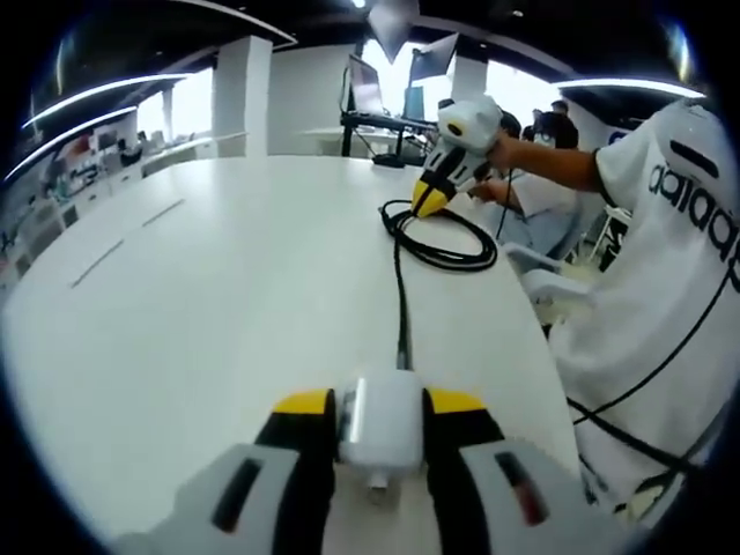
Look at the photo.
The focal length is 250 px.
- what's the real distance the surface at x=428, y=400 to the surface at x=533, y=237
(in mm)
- Between the surface at x=428, y=400 and the surface at x=533, y=237, the distance is 852mm.
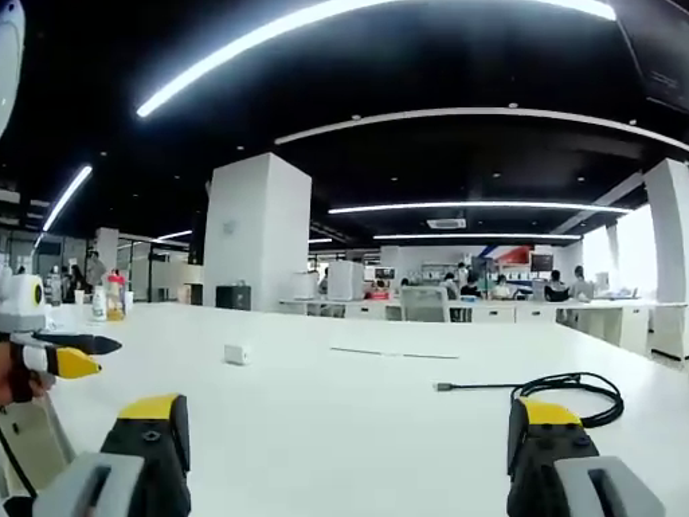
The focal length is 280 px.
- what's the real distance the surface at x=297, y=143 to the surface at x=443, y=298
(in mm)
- Between the surface at x=297, y=143 and the surface at x=443, y=298, the distance is 2631mm.
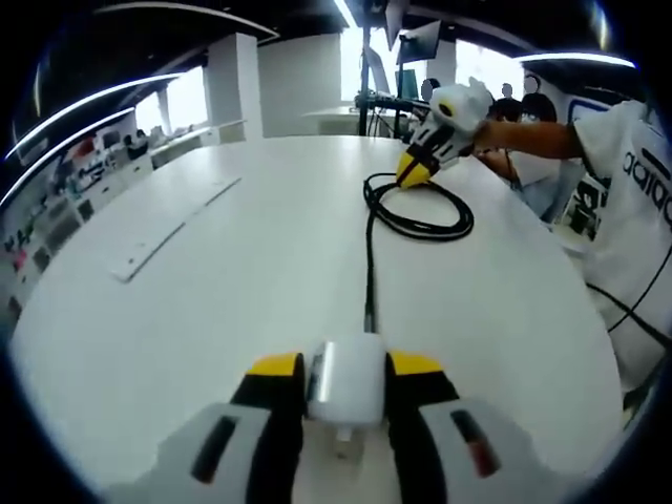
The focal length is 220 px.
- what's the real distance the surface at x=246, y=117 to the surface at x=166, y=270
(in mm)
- Between the surface at x=246, y=117 and the surface at x=166, y=270, the distance is 4382mm.
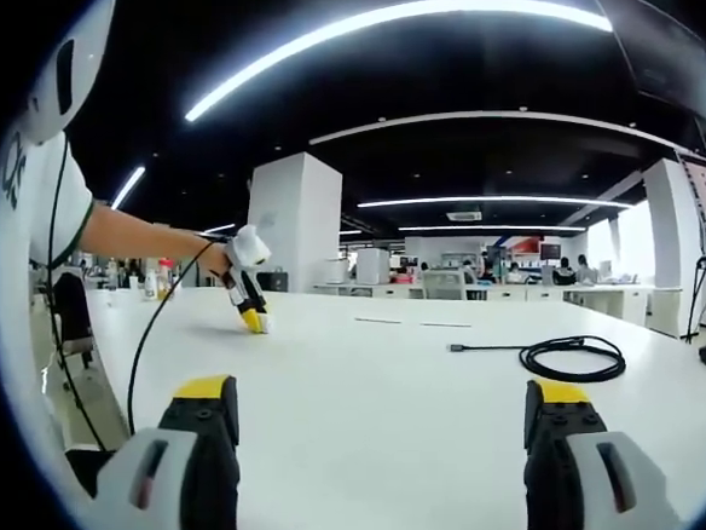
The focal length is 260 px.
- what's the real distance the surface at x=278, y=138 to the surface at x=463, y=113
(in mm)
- Between the surface at x=278, y=138 and the surface at x=463, y=113, the distance is 2401mm.
